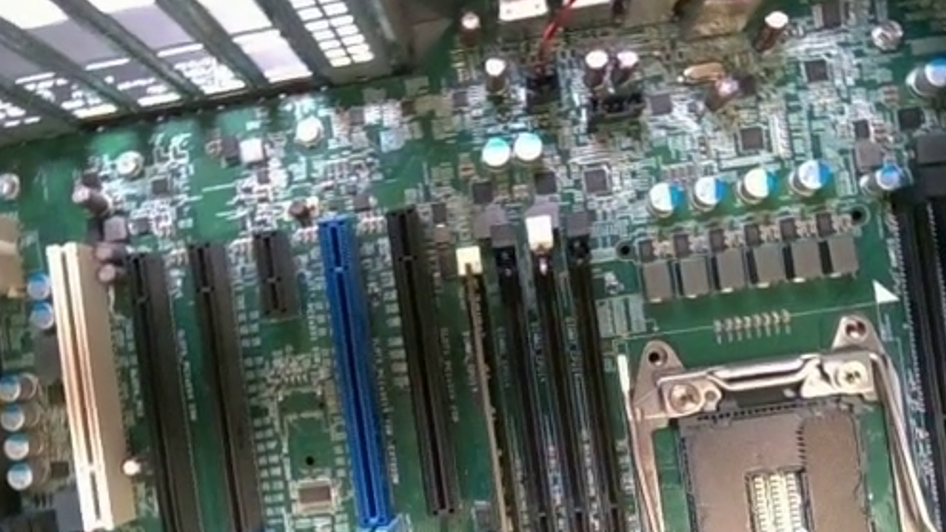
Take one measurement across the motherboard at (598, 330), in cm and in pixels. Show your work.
Actual size ≈ 27.8 cm
Edges: (1, 340), (927, 326)
Apparent size = √((927 - 1)² + (340 - 326)²) = 926 px
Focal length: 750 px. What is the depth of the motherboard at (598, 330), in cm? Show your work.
Distance from the camera = focal length · actual size / apparent size = 750 · 27.8 / 926 = 22.5 cm
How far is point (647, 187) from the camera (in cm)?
21.9
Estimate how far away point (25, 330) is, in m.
0.237
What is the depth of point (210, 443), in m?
0.231
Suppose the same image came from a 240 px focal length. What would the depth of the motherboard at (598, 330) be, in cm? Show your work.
Distance from the camera = focal length · actual size / apparent size = 240 · 27.8 / 926 = 7.2 cm
